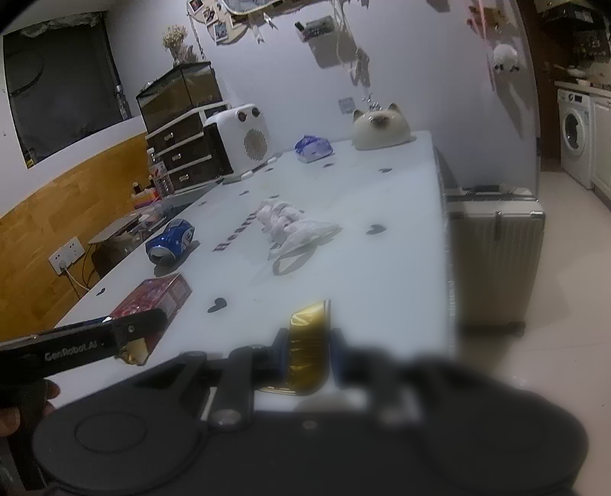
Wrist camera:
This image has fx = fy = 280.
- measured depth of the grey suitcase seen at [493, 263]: 76.7 cm
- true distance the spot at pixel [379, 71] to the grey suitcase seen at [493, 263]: 71.7 cm
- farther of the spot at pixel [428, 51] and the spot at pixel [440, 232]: the spot at pixel [428, 51]
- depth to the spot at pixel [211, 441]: 4.7 cm
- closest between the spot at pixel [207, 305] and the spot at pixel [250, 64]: the spot at pixel [207, 305]
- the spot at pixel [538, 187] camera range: 76.4 cm
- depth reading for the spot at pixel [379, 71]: 75.0 cm
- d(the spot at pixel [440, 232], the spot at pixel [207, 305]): 29.9 cm
